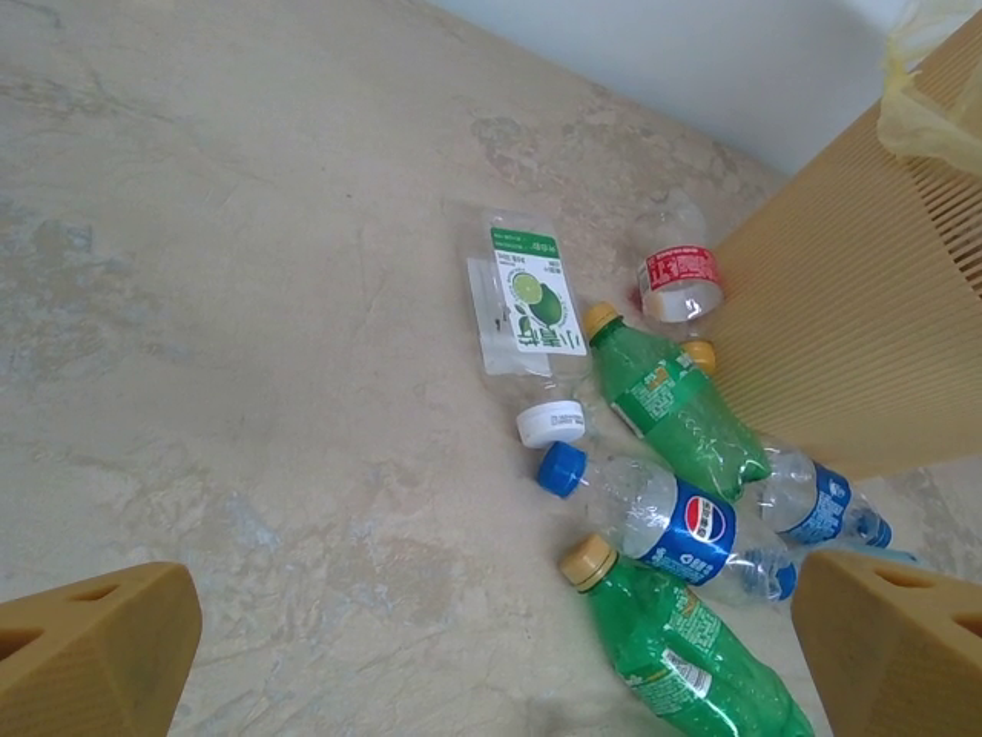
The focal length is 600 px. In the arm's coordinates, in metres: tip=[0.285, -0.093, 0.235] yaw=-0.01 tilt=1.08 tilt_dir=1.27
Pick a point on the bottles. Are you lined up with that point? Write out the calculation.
Bottles: at (675, 530)
Where the gripper would land if it went straight down: (251, 673)
Gap right in the picture ≈ 0.206 m
Gap up in the picture ≈ 0.078 m
Picture right, in the arm's axes = (cos(yaw), sin(yaw)) = (cos(-0.01), sin(-0.01)) = (1.000, -0.010)
Picture up, in the arm's axes = (-sin(yaw), cos(yaw)) = (0.010, 1.000)
Move = gap right × picture right + gap up × picture up = 0.206 × (1.000, -0.010) + 0.078 × (0.010, 1.000) = (0.207, 0.076) m
Target = tip + move = (0.285, -0.093) + (0.207, 0.076) = (0.492, -0.017) m
Distance to move = √(0.207² + 0.076²) = 0.221 m
Lined up (within 0.02 m)? 0.221 ≥ 0.02, so no
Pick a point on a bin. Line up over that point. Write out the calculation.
Bin: at (861, 307)
Where the gripper would land if it went straight down: (251, 673)
Gap right in the picture ≈ 0.292 m
Gap up in the picture ≈ 0.201 m
Picture right, in the arm's axes = (cos(yaw), sin(yaw)) = (cos(-0.01), sin(-0.01)) = (1.000, -0.010)
Picture up, in the arm's axes = (-sin(yaw), cos(yaw)) = (0.010, 1.000)
Move = gap right × picture right + gap up × picture up = 0.292 × (1.000, -0.010) + 0.201 × (0.010, 1.000) = (0.294, 0.198) m
Target = tip + move = (0.285, -0.093) + (0.294, 0.198) = (0.579, 0.105) m
Distance to move = √(0.294² + 0.198²) = 0.354 m
Lined up before the move (within 0.02 m)? 0.354 ≥ 0.02, so no
